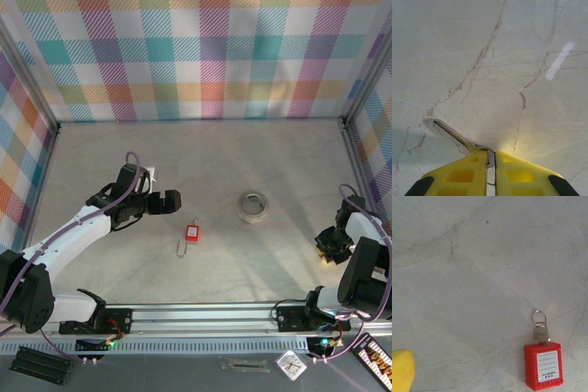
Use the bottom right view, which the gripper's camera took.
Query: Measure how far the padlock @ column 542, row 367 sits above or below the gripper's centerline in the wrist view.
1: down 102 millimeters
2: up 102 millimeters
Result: 1
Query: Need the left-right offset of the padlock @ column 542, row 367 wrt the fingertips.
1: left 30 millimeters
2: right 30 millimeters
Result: 2
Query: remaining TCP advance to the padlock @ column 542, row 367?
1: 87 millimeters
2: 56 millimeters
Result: 1
